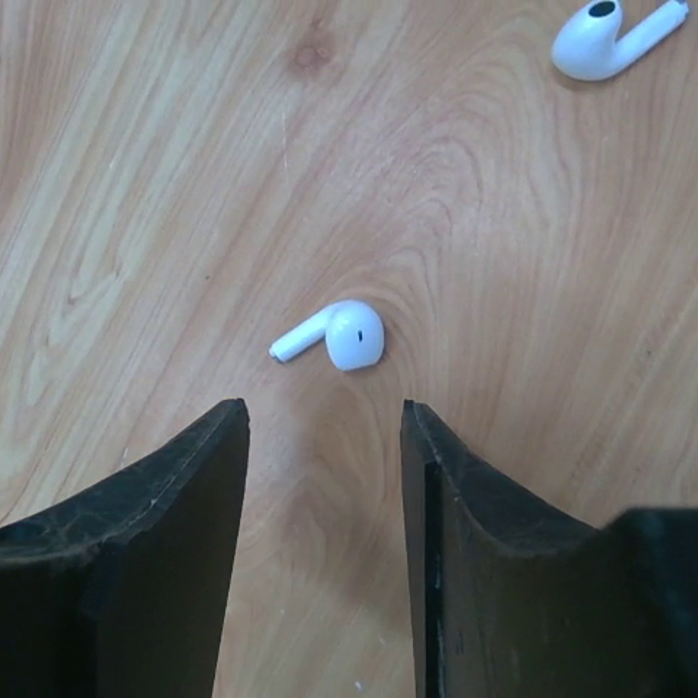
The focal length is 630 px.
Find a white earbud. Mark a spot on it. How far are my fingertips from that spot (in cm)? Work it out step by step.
Where the fingertips would meet: pixel (316, 421), depth ≈ 14.9 cm
White earbud: pixel (345, 323), depth ≈ 16.0 cm
Ahead = object depth - fingertip depth = 16.0 - 14.9 = 1.1 cm
Right of the fingertips ≈ 0.7 cm
Down from the fingertips ≈ -2.4 cm
Straight-line distance = √(ahead² + right² + down²) = √(1.1² + 0.7² + (-2.4)²) = 2.7 cm
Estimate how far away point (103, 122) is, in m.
0.18
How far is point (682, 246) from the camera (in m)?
0.15
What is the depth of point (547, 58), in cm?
15.7
